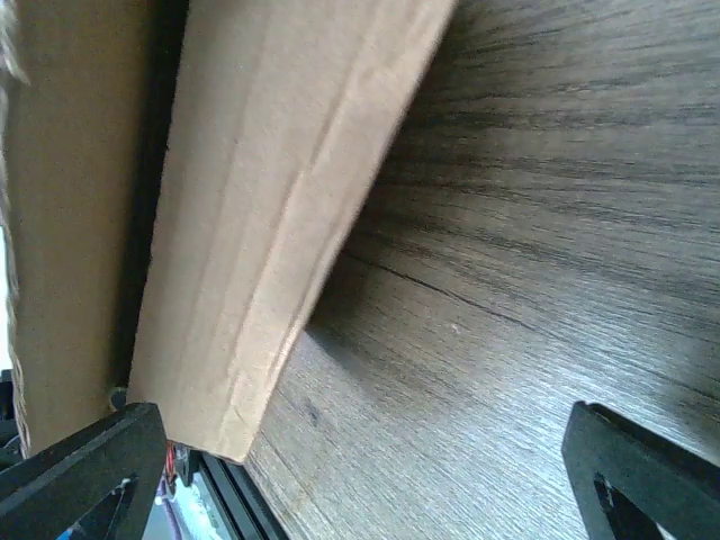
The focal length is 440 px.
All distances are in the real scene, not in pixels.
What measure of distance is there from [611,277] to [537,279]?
0.069 feet

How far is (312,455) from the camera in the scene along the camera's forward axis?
23.8 centimetres

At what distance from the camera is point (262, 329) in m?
0.138

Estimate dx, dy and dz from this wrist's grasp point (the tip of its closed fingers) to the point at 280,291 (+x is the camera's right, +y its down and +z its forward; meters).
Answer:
(-0.025, -0.028, 0.036)

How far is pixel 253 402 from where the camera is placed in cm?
15.4

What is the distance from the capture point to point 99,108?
10.6 cm

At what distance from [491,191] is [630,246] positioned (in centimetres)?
4.6

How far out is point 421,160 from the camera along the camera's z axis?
16.9 cm

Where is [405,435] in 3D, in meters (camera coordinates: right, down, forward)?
(0.019, 0.067, 0.176)

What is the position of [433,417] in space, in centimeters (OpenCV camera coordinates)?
(2.8, 5.5, 16.3)

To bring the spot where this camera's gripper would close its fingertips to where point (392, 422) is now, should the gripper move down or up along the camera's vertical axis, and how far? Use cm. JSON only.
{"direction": "down", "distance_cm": 2.9}

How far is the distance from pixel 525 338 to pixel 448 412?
4.4 cm

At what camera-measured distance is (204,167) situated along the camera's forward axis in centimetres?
11.3

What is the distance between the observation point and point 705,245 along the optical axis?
9.6 cm

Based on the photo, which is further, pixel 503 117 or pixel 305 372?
pixel 305 372

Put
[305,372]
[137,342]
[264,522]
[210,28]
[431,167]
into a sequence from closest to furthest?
1. [210,28]
2. [137,342]
3. [431,167]
4. [305,372]
5. [264,522]

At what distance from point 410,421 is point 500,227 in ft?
0.278

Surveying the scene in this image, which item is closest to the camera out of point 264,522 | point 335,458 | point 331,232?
point 331,232

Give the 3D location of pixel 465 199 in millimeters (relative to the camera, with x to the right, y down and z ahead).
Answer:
(37, -24, 151)

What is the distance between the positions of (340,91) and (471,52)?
2.72 inches

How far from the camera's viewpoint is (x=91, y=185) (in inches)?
4.47

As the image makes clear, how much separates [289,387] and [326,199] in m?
0.170

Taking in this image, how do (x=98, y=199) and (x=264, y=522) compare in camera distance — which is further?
(x=264, y=522)

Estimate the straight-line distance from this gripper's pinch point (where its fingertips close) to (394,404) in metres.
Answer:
0.091

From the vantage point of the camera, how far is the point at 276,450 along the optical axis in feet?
0.898

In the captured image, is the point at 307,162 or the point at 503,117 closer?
the point at 307,162

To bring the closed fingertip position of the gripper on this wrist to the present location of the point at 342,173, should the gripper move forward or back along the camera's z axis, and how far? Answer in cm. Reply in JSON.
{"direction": "forward", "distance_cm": 1.9}
